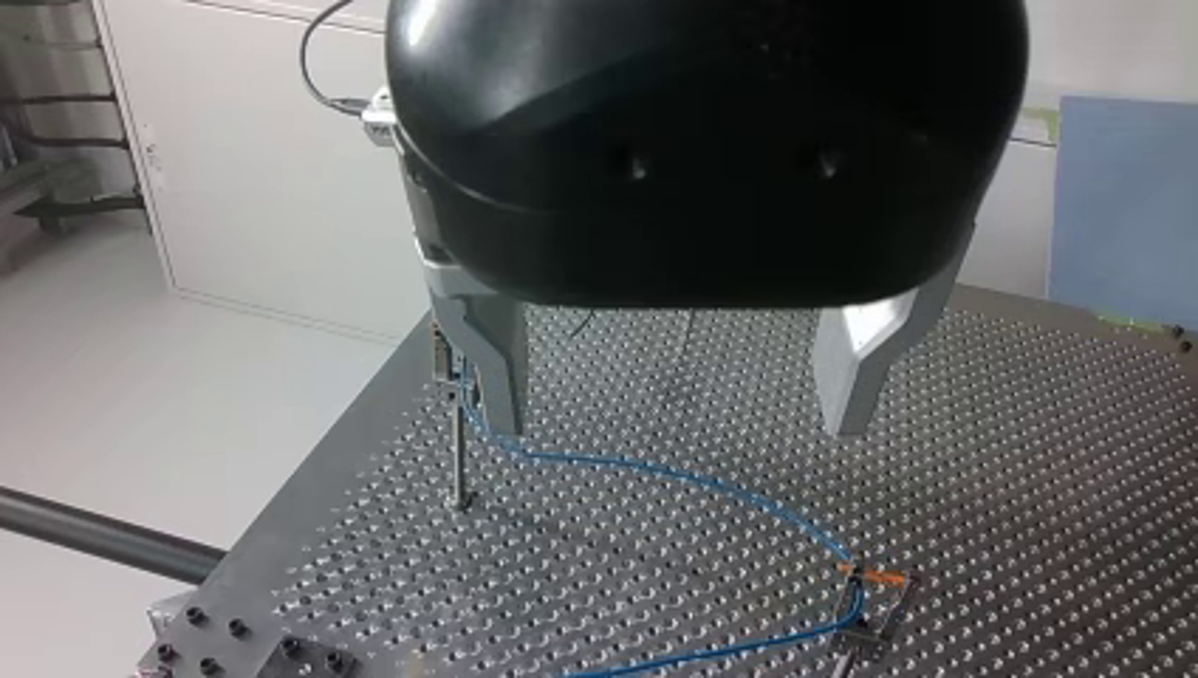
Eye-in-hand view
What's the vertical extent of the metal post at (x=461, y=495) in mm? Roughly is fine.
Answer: It's 81 millimeters tall.
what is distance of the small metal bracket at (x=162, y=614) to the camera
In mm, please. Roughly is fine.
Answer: Roughly 584 millimeters from the viewpoint.
